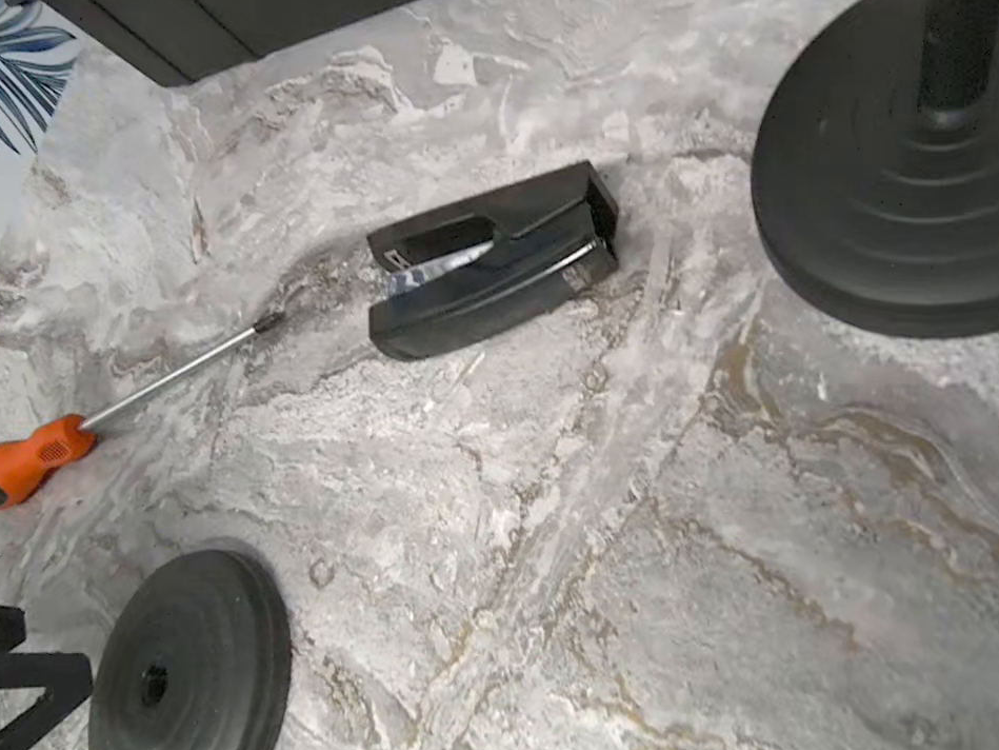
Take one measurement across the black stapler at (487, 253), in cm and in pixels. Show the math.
Real size ≈ 4.8 cm
Opposite edges: (469, 198), (512, 325)
Size in the image = sqrt((512 - 469)^2 + (325 - 198)^2) = 134 px
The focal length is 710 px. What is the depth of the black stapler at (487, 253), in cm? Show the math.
Depth = focal length * real size / size in the image = 710 * 4.8 / 134 = 25.4 cm
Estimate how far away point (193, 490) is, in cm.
35.5
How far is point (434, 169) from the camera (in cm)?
33.7
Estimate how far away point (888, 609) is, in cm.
18.7
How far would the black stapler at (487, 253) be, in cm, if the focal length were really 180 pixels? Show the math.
Depth = focal length * real size / size in the image = 180 * 4.8 / 134 = 6.4 cm
